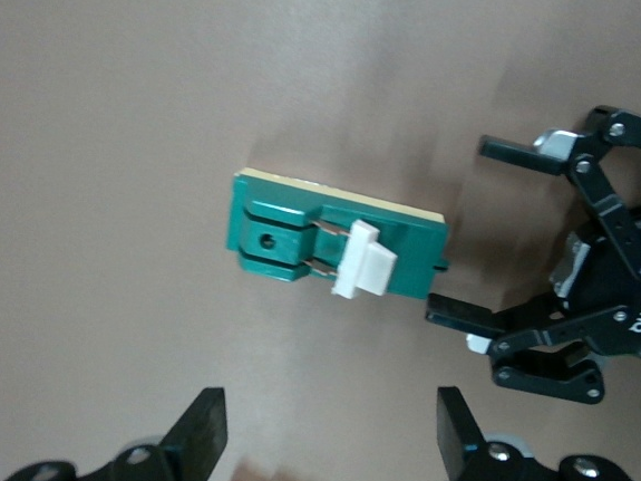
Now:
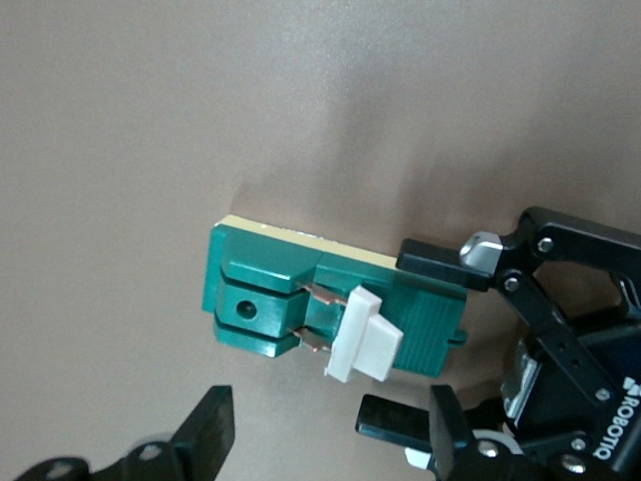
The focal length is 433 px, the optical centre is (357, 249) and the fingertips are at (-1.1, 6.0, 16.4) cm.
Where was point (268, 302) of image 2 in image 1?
[285, 235]
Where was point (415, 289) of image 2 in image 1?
[405, 223]
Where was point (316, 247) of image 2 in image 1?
[321, 192]
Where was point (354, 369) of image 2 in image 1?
[357, 288]
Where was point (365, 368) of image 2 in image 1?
[366, 286]
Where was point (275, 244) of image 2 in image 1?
[288, 190]
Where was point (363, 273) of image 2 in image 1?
[362, 211]
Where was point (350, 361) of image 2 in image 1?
[353, 280]
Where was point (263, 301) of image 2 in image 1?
[281, 234]
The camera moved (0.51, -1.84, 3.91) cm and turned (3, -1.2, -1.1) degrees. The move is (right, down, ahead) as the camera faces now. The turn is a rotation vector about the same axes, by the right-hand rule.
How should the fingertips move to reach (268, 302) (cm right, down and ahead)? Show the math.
In image 1: (285, 235)
Lens distortion: small
Without the rotation = (285, 235) rotated by (-3, 1.2, 1.1) degrees = (294, 256)
Shift in y = 256 - 302 = -46 px
Pixels from centre = 256 - 249 = 7 px
Depth = (focal length × move down - pixels from centre × move ahead) / shift = (433 × (-1.84) - 7 × 3.91) / (-46) = (-796.72 - 27.37) / (-46) = -824.09 / (-46) = 17.9 cm
Right of the camera = (x - centre x) × depth / focal length = (268 - 357) × 17.9 / 433 = -3.7 cm
Down from the camera = (y - centre y) × depth / focal length = (302 - 249) × 17.9 / 433 = 2.2 cm
Offset = (right, down, depth) - fingertips = (-3.7, 2.2, 17.9) - (-1.1, 6.0, 16.4) = (-2.6, -3.8, 1.5) cm
Between the fingers? no
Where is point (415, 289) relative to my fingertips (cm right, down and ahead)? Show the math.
In image 1: (405, 223)
Lens distortion: small
Without the rotation = (405, 223) rotated by (-3, 1.2, 1.1) degrees = (414, 247)
Shift in y = 247 - 289 = -42 px
Pixels from centre = 247 - 249 = -2 px
Depth = (focal length × move down - pixels from centre × move ahead) / shift = (433 × (-1.84) - (-2) × 3.91) / (-42) = (-796.72 - (-7.82)) / (-42) = -788.9 / (-42) = 18.8 cm
Right of the camera = (x - centre x) × depth / focal length = (415 - 357) × 18.8 / 433 = 2.5 cm
Down from the camera = (y - centre y) × depth / focal length = (289 - 249) × 18.8 / 433 = 1.7 cm
Offset = (right, down, depth) - fingertips = (2.5, 1.7, 18.8) - (-1.1, 6.0, 16.4) = (3.6, -4.3, 2.4) cm
Between the fingers? no
